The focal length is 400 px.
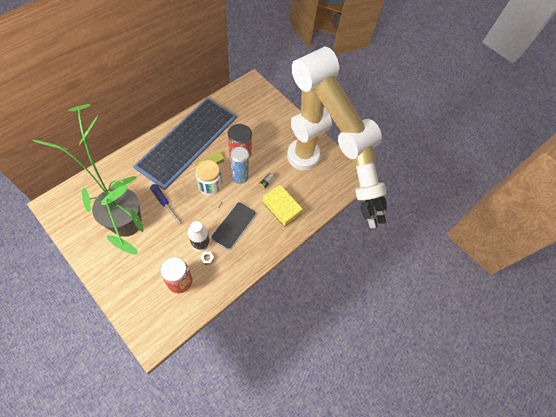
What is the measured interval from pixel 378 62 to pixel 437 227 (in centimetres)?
113.4

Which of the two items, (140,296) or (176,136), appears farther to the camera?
(176,136)

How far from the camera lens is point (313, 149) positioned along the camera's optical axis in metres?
1.23

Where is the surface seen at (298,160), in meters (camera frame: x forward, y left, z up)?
(1.255, -0.065, 0.153)

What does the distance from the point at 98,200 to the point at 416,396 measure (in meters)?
1.44

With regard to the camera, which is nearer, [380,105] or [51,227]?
[51,227]

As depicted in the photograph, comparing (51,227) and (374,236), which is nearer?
(51,227)

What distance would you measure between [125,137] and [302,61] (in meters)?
0.85

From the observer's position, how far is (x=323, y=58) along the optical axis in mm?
956

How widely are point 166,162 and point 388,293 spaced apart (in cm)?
116.9

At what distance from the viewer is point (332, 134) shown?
2.20 m

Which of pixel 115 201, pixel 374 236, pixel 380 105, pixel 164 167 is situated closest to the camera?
pixel 115 201

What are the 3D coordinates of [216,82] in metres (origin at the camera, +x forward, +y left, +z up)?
(1.645, 0.255, 0.526)

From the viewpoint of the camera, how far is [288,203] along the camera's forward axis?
117.8 cm

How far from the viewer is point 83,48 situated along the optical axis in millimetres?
1122

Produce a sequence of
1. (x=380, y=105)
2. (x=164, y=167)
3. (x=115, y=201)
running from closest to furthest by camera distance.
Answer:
1. (x=115, y=201)
2. (x=164, y=167)
3. (x=380, y=105)

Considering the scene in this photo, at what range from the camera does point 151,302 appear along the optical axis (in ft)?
3.48

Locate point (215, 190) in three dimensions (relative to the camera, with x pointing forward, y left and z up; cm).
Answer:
(119.8, 18.8, 5.4)

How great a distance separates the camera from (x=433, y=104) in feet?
7.72

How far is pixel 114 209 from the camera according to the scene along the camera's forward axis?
1.05 metres

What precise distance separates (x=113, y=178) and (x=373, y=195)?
782mm

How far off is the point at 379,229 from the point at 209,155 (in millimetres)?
1042

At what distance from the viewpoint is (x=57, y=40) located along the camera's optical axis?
3.457ft
